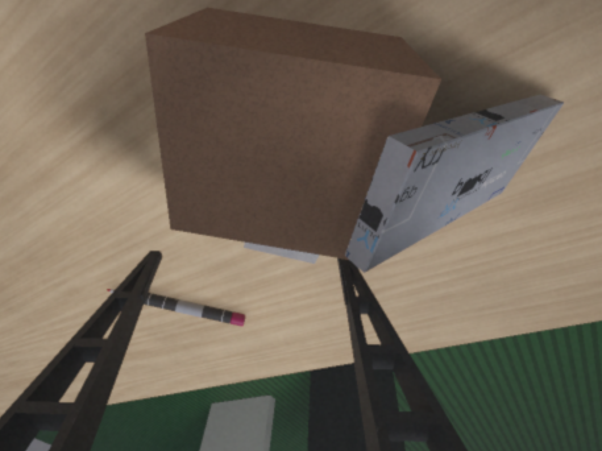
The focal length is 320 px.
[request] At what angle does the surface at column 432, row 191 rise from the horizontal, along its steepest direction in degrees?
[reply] 42 degrees
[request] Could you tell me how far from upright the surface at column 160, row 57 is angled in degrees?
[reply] 90 degrees
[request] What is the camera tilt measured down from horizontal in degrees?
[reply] 49 degrees
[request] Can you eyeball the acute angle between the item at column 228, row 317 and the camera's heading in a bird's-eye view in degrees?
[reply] 80 degrees
